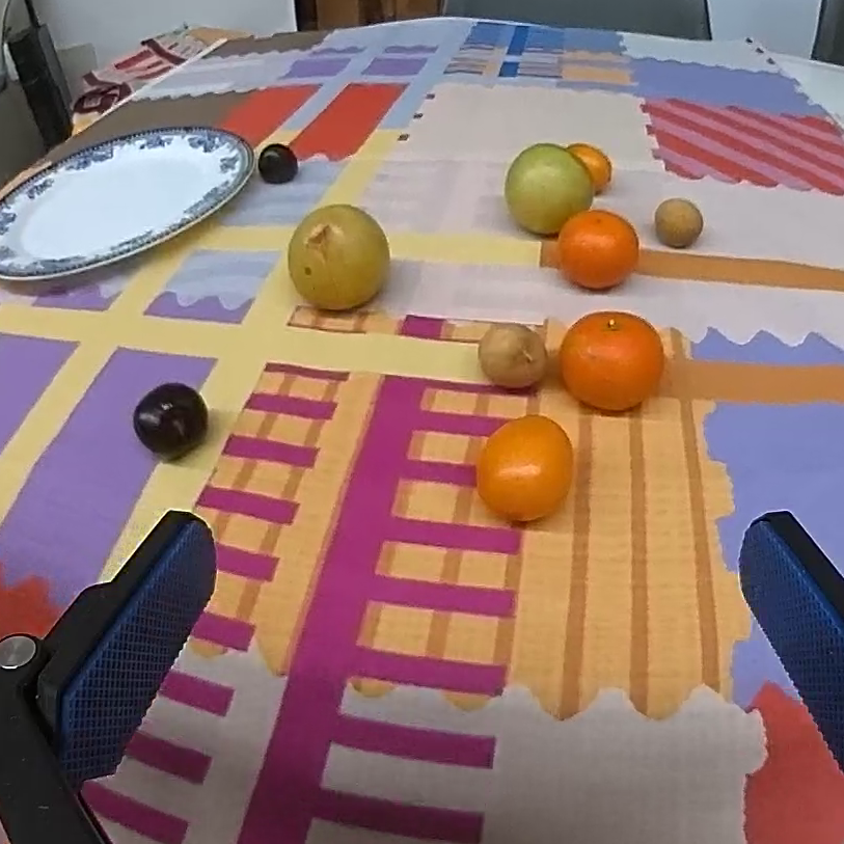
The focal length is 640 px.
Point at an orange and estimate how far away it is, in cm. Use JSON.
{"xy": [522, 474], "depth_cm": 20.0}
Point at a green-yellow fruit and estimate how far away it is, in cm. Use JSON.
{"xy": [546, 189], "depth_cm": 32.8}
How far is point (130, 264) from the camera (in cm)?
33.9
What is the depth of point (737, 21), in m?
1.143
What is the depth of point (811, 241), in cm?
35.3
